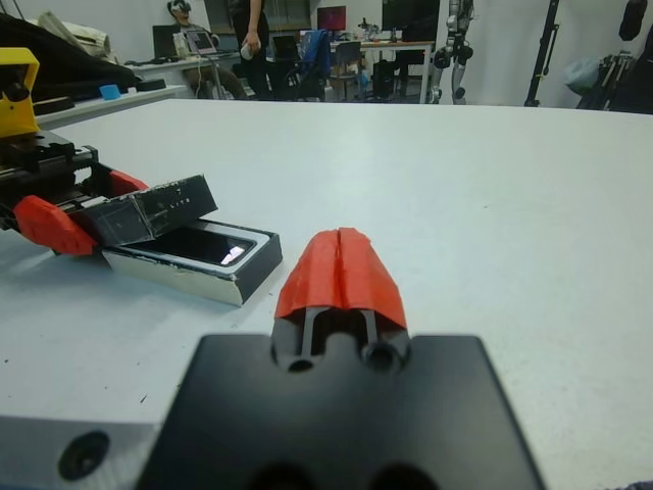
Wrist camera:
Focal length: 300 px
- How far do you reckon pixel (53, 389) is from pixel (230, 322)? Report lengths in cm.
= 8.1
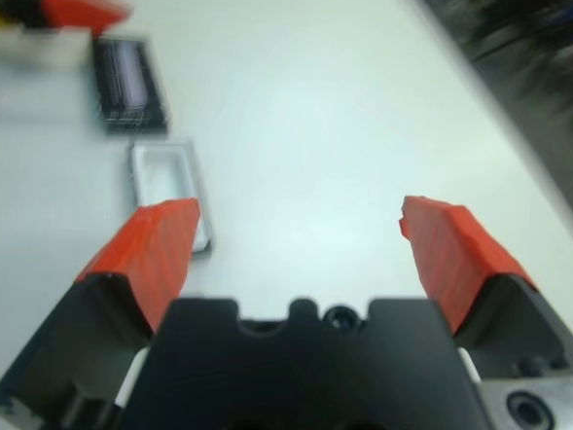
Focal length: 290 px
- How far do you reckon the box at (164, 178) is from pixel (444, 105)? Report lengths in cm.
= 43.6
